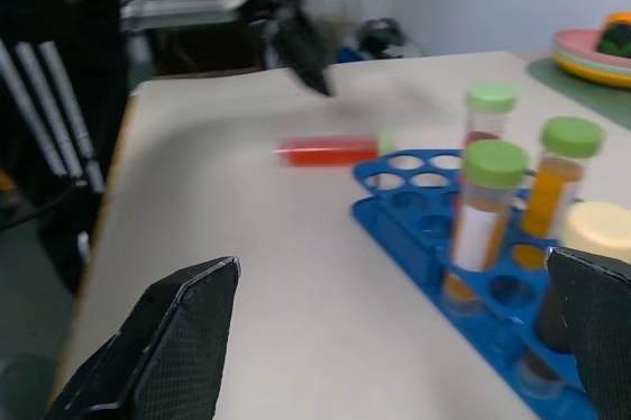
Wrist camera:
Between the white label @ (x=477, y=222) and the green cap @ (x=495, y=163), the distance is 4 cm.
